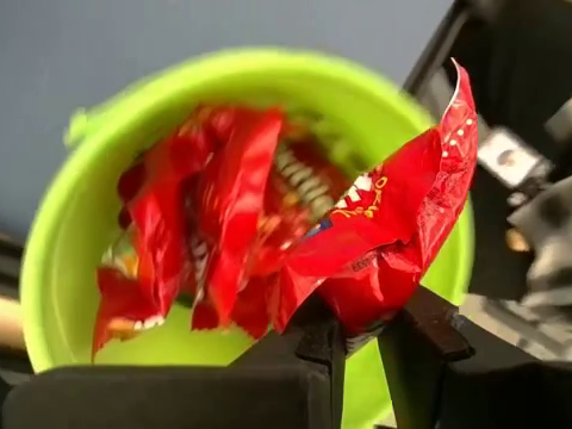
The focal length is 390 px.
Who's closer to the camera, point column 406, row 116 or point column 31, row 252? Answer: Between point column 31, row 252 and point column 406, row 116, the nearer to the camera turns out to be point column 31, row 252.
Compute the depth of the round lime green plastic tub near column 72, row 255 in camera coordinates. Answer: The depth at the round lime green plastic tub near column 72, row 255 is 125 mm.
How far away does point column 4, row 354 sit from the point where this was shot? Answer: The photo places point column 4, row 354 at a depth of 205 mm.
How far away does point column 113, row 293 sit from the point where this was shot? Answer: In this image, the depth of point column 113, row 293 is roughly 139 mm.
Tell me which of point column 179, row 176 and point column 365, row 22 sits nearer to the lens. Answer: Comparing point column 179, row 176 with point column 365, row 22, the nearer to the camera is point column 179, row 176.
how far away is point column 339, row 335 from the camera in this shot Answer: The range from the camera to point column 339, row 335 is 75 mm.
